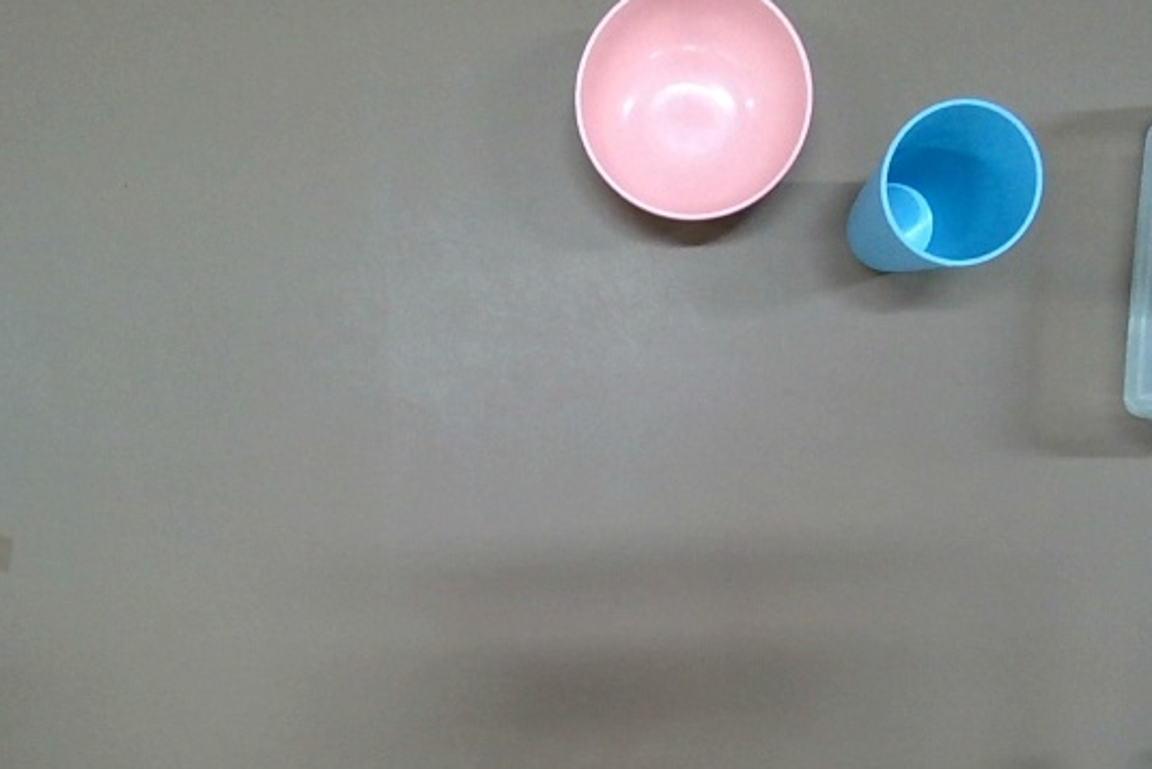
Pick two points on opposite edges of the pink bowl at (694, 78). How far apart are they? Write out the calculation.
Real size ~ 13.6 cm
Edge pixels: (576, 101), (810, 101)
Size in pixels = 810 - 576 = 234 px
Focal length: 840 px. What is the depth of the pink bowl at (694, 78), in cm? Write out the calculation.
Distance = focal length * real size / size in pixels = 840 * 13.6 / 234 = 48.8 cm
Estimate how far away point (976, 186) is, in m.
0.474
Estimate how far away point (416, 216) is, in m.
0.538
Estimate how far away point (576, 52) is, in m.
0.525
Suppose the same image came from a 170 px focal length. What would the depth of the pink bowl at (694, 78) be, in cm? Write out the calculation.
Distance = focal length * real size / size in pixels = 170 * 13.6 / 234 = 9.9 cm
